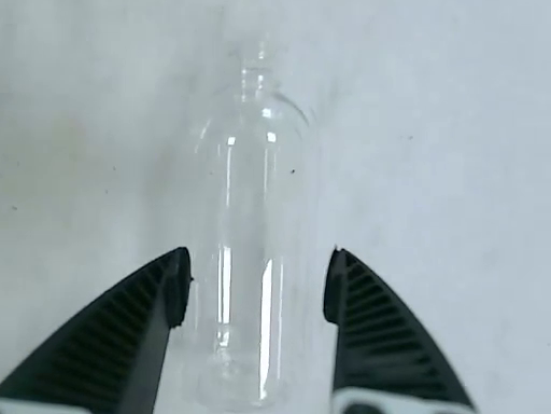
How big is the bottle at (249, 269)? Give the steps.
Real size ~ 13.8 cm
Edges: (248, 409), (253, 42)
Apparent size = sqrt((253 - 248)**2 + (409 - 42)**2) = 367 px
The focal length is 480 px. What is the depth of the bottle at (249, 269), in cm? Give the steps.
Depth = focal length * real size / apparent size = 480 * 13.8 / 367 = 18.0 cm
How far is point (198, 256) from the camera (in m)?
0.181
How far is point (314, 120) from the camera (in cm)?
18.1
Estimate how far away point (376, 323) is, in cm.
10.0
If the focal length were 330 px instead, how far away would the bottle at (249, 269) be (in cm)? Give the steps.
Depth = focal length * real size / apparent size = 330 * 13.8 / 367 = 12.4 cm
